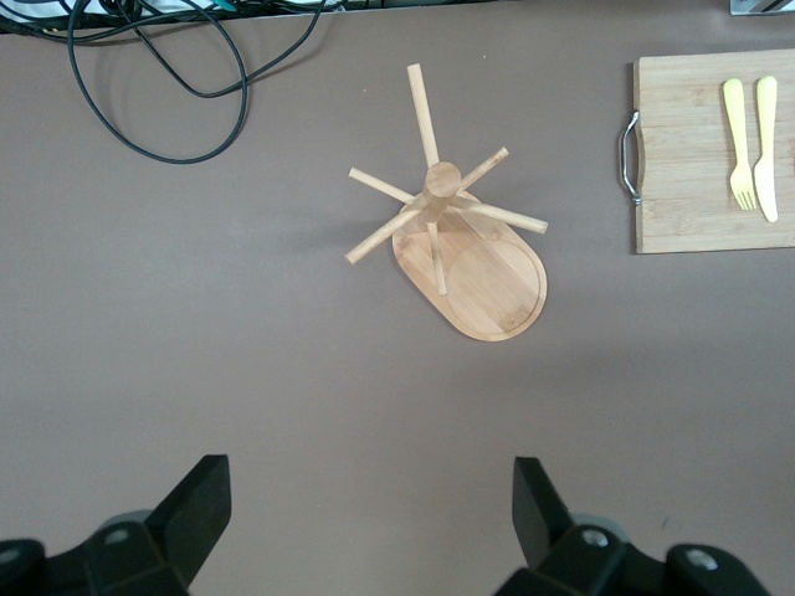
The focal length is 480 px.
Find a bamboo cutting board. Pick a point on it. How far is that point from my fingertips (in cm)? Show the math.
Where the fingertips would meet: pixel (371, 485), depth ~ 16.4 cm
Bamboo cutting board: pixel (688, 211), depth ~ 59.3 cm
Ahead = object depth - fingertip depth = 59.3 - 16.4 = 42.9 cm
Right of the fingertips ~ 36.7 cm
Down from the fingertips ~ -17.6 cm
Straight-line distance = sqrt(ahead**2 + right**2 + down**2) = sqrt(42.9**2 + 36.7**2 + (-17.6)**2) = 59.1 cm
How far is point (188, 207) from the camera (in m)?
0.613
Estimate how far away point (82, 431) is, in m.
0.631
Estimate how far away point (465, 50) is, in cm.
59.9
